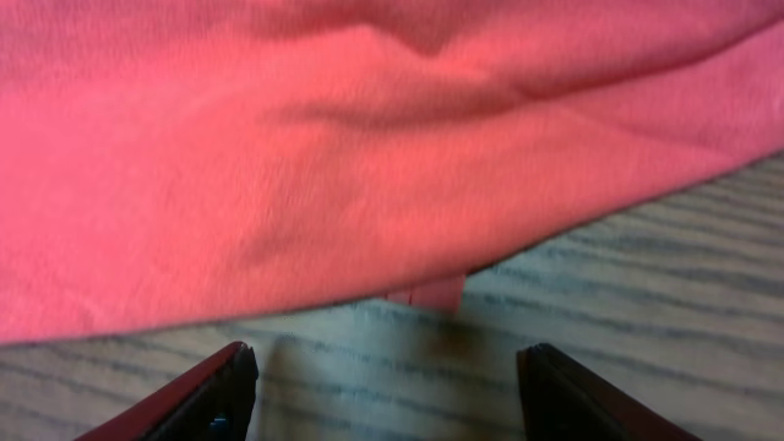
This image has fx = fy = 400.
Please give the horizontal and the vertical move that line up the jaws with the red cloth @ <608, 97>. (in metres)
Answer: 0.059 right, 0.057 up
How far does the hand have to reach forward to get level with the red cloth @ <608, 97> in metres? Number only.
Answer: 0.040
